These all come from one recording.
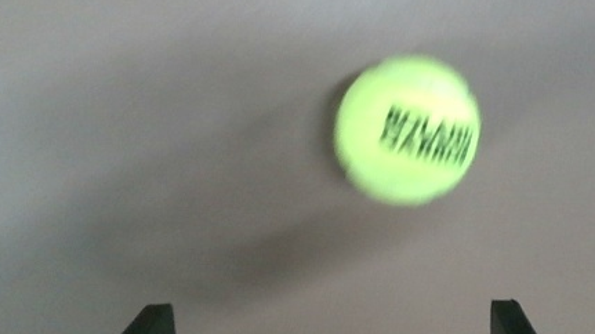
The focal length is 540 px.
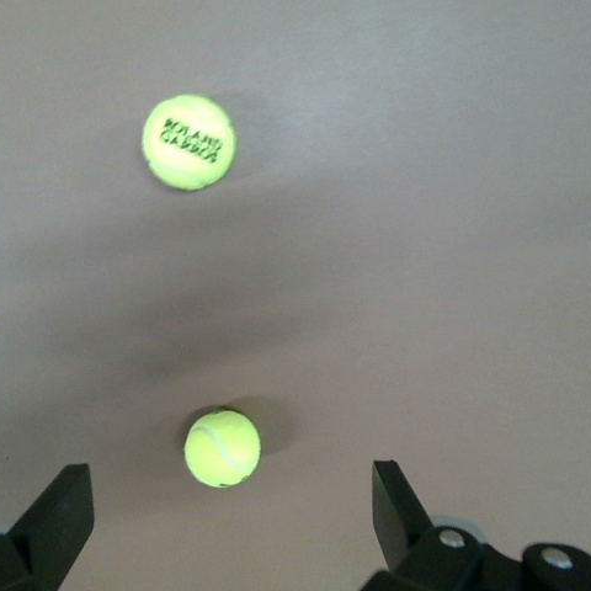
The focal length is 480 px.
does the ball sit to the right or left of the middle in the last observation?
left
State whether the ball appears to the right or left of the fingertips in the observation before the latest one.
right
